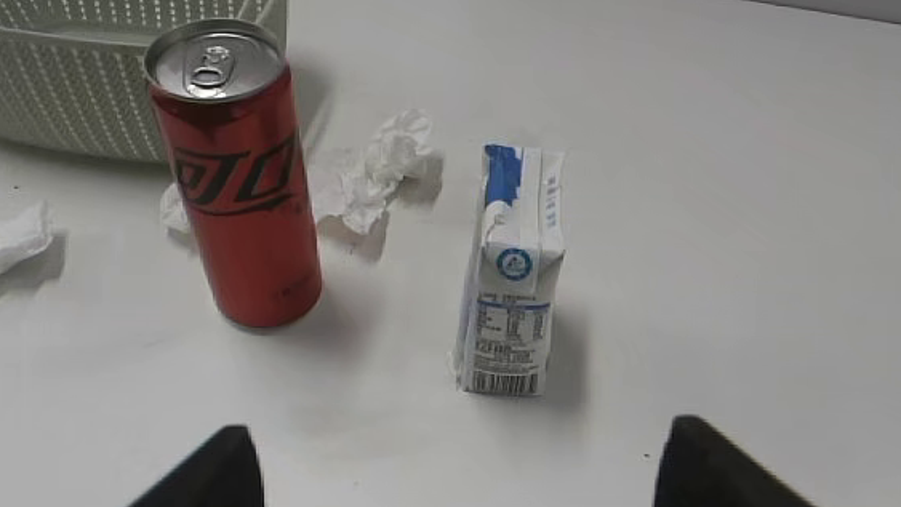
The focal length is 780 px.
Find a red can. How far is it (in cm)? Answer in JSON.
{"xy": [237, 178], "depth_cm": 31.7}
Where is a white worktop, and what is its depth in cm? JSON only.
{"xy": [789, 240], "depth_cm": 45.6}
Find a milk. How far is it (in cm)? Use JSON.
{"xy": [512, 274], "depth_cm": 31.1}
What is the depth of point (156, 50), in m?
0.303
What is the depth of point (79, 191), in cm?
45.0
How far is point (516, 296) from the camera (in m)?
0.321
